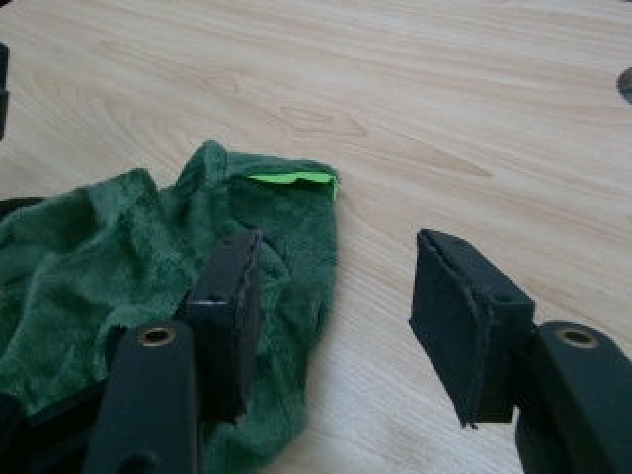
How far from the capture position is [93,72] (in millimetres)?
326

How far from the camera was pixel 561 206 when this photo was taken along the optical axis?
20.8 centimetres

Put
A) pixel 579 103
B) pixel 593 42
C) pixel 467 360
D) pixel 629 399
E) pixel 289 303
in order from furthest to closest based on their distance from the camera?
pixel 593 42
pixel 579 103
pixel 289 303
pixel 467 360
pixel 629 399

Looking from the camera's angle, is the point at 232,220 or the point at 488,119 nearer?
the point at 232,220

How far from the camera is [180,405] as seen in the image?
0.176ft

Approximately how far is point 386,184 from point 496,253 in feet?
0.213

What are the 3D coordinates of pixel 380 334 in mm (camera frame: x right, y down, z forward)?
(27, 41, 182)

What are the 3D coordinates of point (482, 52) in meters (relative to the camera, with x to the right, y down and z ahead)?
(0.109, -0.120, 0.282)

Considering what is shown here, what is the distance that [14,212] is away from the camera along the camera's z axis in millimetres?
189

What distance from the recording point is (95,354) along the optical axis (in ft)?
0.535

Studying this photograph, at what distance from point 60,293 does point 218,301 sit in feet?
0.468

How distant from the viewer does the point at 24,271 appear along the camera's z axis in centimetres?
19.0

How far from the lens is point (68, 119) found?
29.5 centimetres

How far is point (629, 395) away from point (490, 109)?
0.734 ft

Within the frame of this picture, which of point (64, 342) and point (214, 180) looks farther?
point (214, 180)

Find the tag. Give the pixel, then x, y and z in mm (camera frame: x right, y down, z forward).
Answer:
(293,178), at (-11, -28, 203)

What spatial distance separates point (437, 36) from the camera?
0.297 metres

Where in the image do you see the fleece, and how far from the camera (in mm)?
[131, 247], 202 mm

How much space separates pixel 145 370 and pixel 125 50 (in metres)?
0.350
